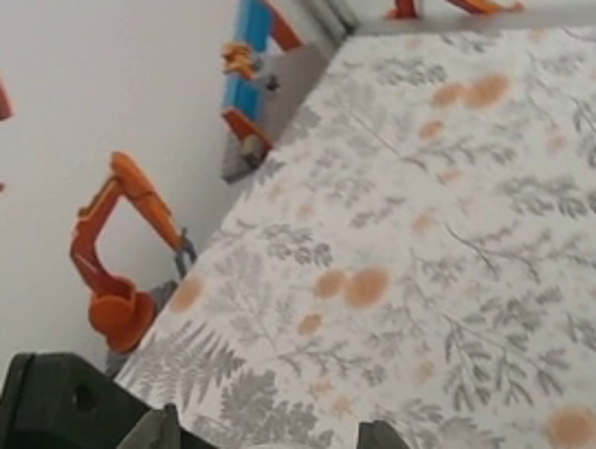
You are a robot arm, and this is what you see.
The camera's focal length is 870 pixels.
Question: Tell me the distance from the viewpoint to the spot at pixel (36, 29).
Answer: 796 mm.

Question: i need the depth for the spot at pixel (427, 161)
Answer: 739 mm.

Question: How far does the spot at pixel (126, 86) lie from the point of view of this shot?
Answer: 861 mm.

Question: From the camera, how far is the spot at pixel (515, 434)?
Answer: 523 mm.

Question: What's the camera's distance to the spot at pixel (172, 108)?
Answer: 897 mm.

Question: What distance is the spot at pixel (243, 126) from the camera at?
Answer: 956 mm.

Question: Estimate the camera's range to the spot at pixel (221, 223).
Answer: 950 mm.

